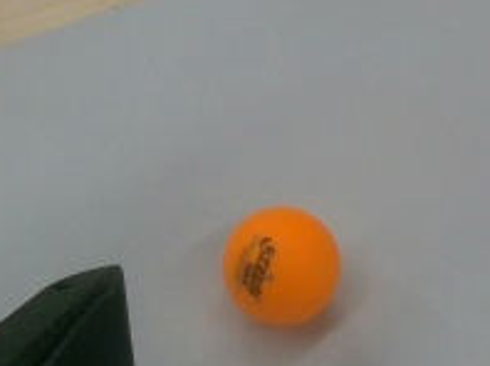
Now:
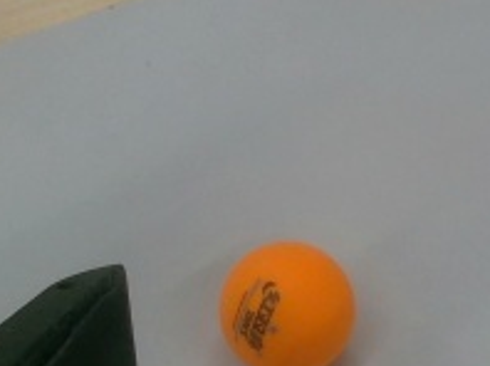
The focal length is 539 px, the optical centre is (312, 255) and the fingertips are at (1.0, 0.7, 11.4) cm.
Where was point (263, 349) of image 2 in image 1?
[261, 296]
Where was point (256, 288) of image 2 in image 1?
[254, 243]
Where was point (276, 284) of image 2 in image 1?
[272, 240]
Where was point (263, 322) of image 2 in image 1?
[261, 272]
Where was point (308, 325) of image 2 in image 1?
[300, 278]
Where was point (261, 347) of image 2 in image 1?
[259, 294]
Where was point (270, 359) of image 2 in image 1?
[268, 305]
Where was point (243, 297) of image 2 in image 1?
[243, 252]
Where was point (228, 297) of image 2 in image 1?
[230, 254]
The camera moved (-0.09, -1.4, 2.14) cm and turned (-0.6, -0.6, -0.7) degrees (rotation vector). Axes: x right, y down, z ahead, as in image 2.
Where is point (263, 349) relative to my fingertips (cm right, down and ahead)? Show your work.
In image 1: (261, 296)
Lens distortion: small
With the camera's turn undone = (261, 296) rotated by (0.6, 0.6, 0.7) degrees = (266, 290)
Disparity in y = 290 - 349 = -59 px
Pixels from centre = 290 - 255 = 35 px
Depth = (focal length × move down - pixels from centre × move ahead) / disparity = (539 × (-1.4) - 35 × 2.14) / (-59) = (-754.6 - 74.9) / (-59) = -829.5 / (-59) = 14.1 cm
Right of the camera = (x - centre x) × depth / focal length = (263 - 312) × 14.1 / 539 = -1.3 cm
Down from the camera = (y - centre y) × depth / focal length = (349 - 255) × 14.1 / 539 = 2.5 cm
Offset = (right, down, depth) - fingertips = (-1.3, 2.5, 14.1) - (1.0, 0.7, 11.4) = (-2.3, 1.8, 2.7) cm
Between the fingers? no
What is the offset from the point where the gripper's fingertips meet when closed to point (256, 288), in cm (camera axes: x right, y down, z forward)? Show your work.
In image 1: (254, 243)
Lens distortion: small
With the camera's turn undone = (254, 243) rotated by (0.6, 0.6, 0.7) degrees = (260, 237)
Disparity in y = 237 - 288 = -51 px
Pixels from centre = 237 - 255 = -18 px
Depth = (focal length × move down - pixels from centre × move ahead) / disparity = (539 × (-1.4) - (-18) × 2.14) / (-51) = (-754.6 - (-38.52)) / (-51) = -716.08 / (-51) = 14.0 cm
Right of the camera = (x - centre x) × depth / focal length = (256 - 312) × 14.0 / 539 = -1.5 cm
Down from the camera = (y - centre y) × depth / focal length = (288 - 255) × 14.0 / 539 = 0.9 cm
Offset = (right, down, depth) - fingertips = (-1.5, 0.9, 14.0) - (1.0, 0.7, 11.4) = (-2.5, 0.2, 2.6) cm
Between the fingers? no
